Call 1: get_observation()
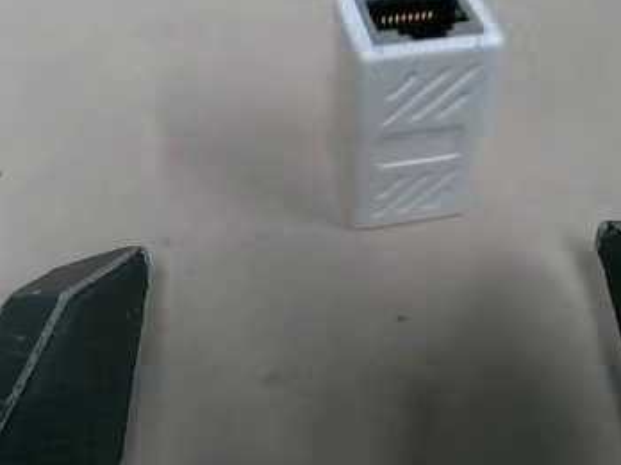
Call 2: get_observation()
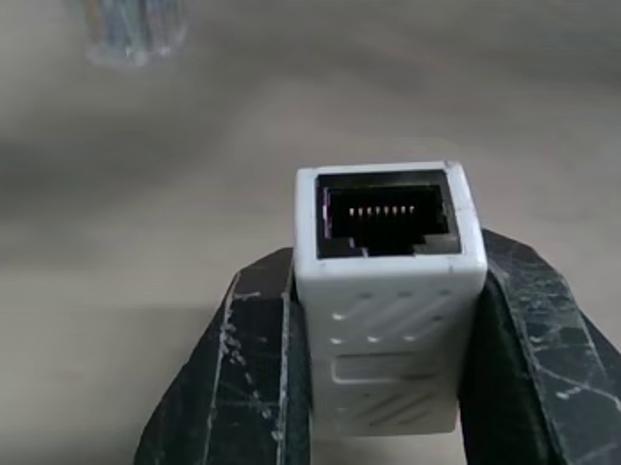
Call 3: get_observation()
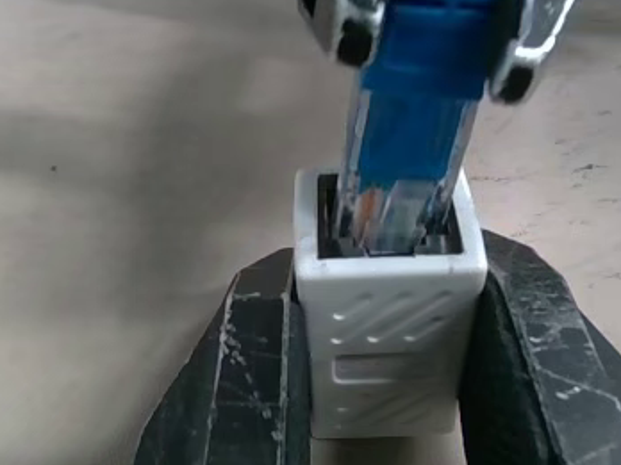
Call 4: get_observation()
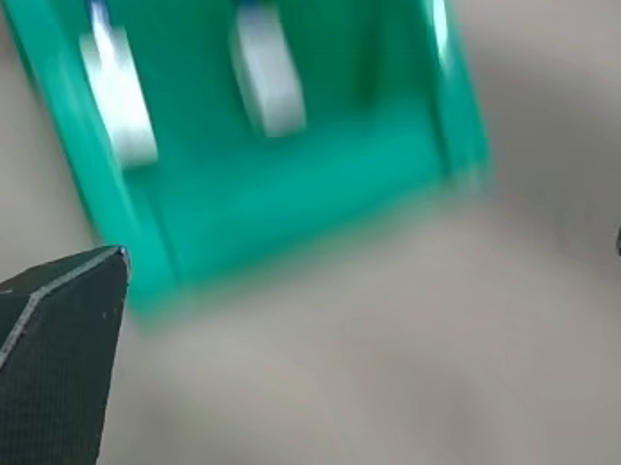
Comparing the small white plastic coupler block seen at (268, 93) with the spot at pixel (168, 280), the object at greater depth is the small white plastic coupler block seen at (268, 93).
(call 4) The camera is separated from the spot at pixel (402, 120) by 20.6 cm.
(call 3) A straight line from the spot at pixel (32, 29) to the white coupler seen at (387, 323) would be 10.6 cm long.
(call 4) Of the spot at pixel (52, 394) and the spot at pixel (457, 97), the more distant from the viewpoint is the spot at pixel (457, 97).
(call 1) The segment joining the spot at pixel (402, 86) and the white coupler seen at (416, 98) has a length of 0.3 cm.
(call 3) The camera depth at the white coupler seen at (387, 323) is 7.8 cm.
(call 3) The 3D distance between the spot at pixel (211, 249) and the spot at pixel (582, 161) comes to 7.5 cm.
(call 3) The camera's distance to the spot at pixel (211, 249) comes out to 11.0 cm.
